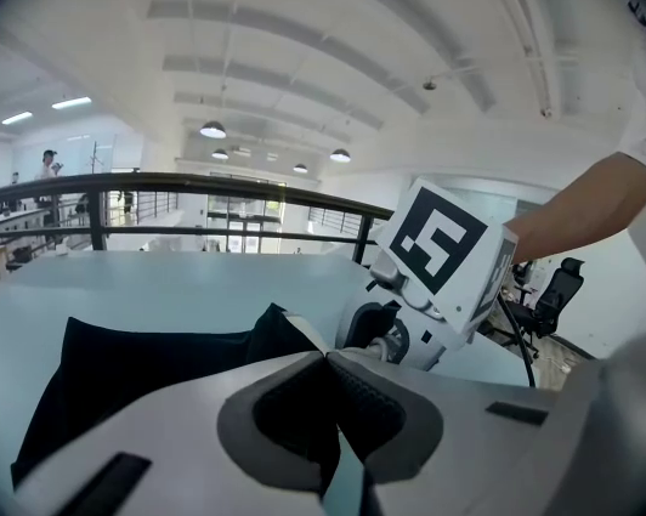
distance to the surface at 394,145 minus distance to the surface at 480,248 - 4.4 m
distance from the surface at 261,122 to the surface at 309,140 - 1.7 m
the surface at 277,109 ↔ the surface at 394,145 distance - 3.4 m
